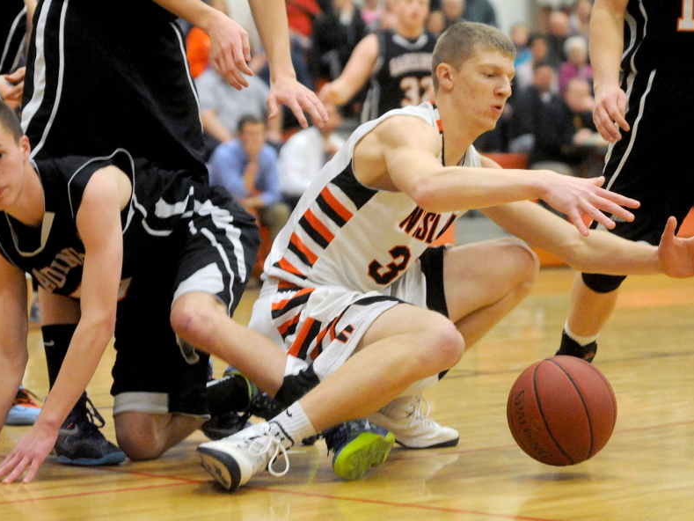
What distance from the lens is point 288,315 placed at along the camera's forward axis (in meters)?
3.62

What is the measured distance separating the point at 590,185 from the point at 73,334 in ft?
5.52

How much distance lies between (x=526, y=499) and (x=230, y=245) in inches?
57.2

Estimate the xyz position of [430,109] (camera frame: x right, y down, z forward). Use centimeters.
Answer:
(28, -51, 363)

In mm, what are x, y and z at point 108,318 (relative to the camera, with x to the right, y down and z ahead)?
(-732, 177, 3301)

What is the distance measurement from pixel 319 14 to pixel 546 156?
315 centimetres

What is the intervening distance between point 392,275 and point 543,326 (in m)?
3.69

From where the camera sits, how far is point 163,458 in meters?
3.70

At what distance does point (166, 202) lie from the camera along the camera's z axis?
3811 millimetres

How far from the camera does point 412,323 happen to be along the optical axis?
10.7 ft

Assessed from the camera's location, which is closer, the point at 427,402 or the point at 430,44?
the point at 427,402

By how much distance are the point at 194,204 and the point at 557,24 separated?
1271 centimetres

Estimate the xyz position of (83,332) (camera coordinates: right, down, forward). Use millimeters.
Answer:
(-801, 218, 3264)

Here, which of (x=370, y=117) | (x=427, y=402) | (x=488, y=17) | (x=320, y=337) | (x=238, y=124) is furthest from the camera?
(x=488, y=17)

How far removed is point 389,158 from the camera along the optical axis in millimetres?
3388

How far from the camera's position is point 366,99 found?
8404mm

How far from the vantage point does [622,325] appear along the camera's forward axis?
729 centimetres

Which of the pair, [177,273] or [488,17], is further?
[488,17]

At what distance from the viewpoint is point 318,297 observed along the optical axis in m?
3.56

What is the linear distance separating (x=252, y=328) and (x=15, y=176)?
94 centimetres

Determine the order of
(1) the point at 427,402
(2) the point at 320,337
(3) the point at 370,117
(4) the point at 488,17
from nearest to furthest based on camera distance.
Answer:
(2) the point at 320,337 < (1) the point at 427,402 < (3) the point at 370,117 < (4) the point at 488,17

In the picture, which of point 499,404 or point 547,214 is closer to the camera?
point 547,214

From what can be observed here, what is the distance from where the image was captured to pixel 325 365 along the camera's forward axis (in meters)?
3.38
